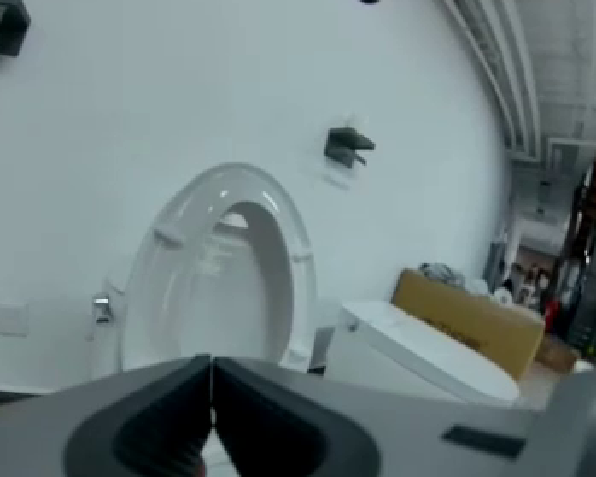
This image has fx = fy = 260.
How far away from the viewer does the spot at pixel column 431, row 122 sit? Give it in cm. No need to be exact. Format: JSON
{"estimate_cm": 146}
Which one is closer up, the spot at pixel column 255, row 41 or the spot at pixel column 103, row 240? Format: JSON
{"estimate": "spot at pixel column 103, row 240"}
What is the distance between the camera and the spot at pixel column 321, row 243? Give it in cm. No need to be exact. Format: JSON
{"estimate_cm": 101}
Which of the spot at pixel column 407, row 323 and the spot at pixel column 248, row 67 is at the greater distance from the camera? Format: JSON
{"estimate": "spot at pixel column 407, row 323"}
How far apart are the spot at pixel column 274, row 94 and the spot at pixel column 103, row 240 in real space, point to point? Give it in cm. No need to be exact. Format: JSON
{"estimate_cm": 64}
